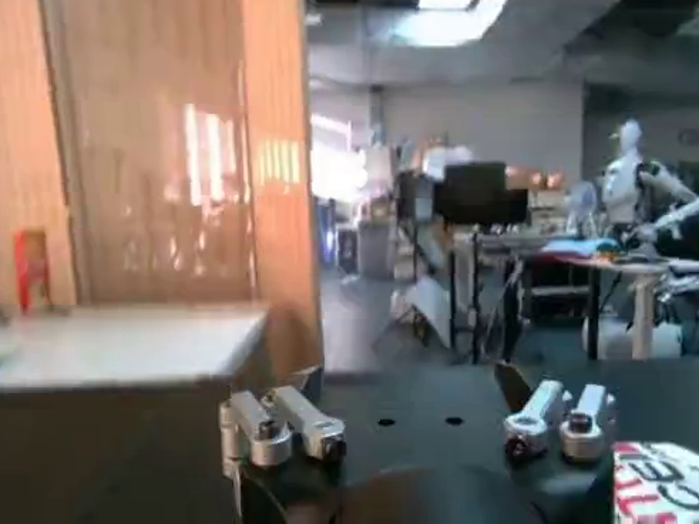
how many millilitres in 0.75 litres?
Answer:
750 mL
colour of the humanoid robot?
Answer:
mostly white
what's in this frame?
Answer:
A cluttered workshop or lab with a white humanoid robot by a table on the right, wood-look panels and a white-topped surface on the left, and metal gripper parts at the bottom.
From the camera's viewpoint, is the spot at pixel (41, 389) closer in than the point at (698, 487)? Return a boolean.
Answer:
False
